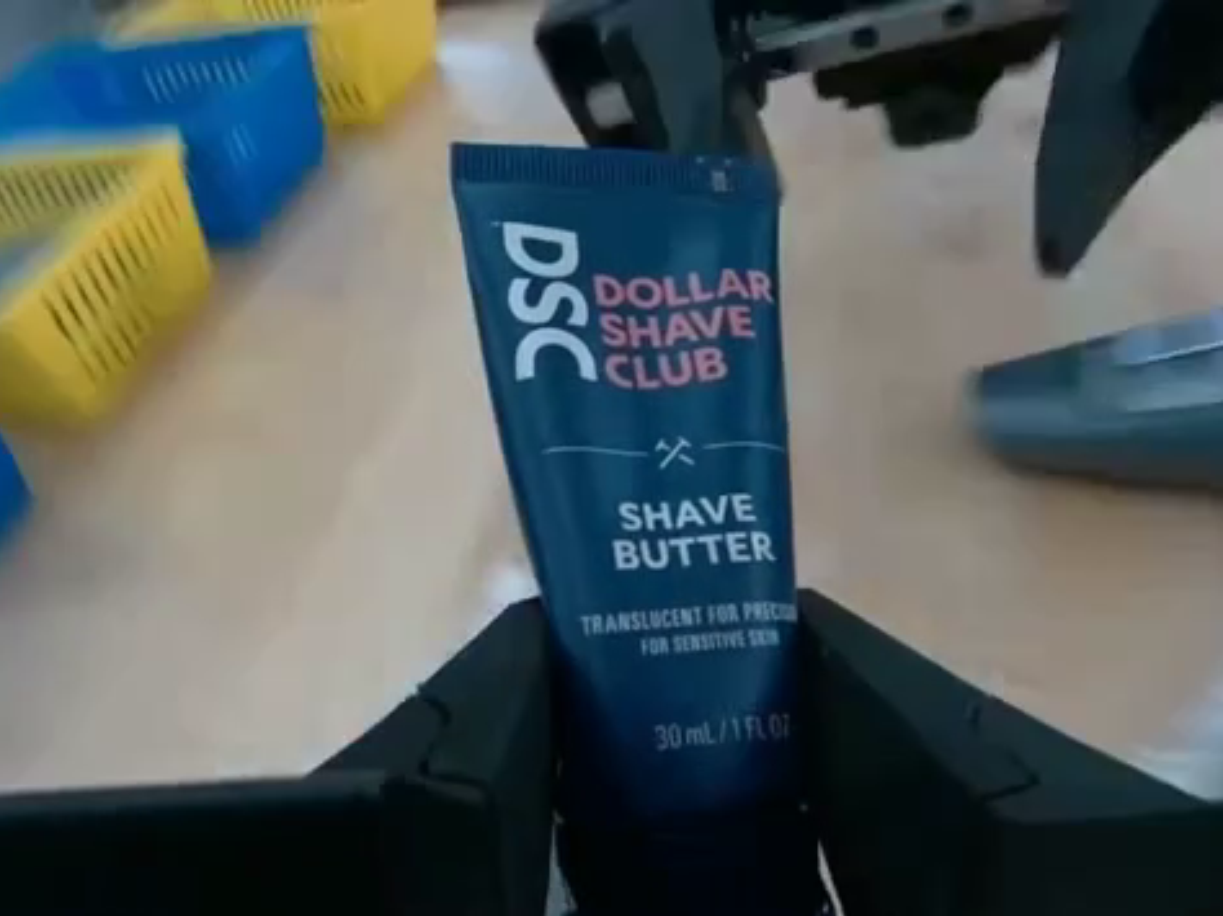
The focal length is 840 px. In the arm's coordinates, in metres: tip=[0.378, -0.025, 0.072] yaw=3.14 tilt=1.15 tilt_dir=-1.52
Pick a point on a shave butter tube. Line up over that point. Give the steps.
Shave butter tube: at (643, 439)
Where the gripper would land: (674, 621)
Offset right in the image ~ -0.001 m
Offset up in the image ~ -0.002 m
Image right, in the arm's axes = (cos(yaw), sin(yaw)) = (cos(3.14), sin(3.14)) = (-1.000, 0.002)
Image up, in the arm's axes = (-sin(yaw), cos(yaw)) = (-0.002, -1.000)
Move = offset right * image right + offset up * image up = -0.001 * (-1.000, 0.002) + (-0.002) * (-0.002, -1.000) = (0.001, 0.002) m
New position = tip + move = (0.378, -0.025) + (0.001, 0.002) = (0.379, -0.023) m
Distance to move = sqrt(0.001**2 + 0.002**2) = 0.002 m
Lined up before moving (within 0.02 m)? 0.002 < 0.02, so yes
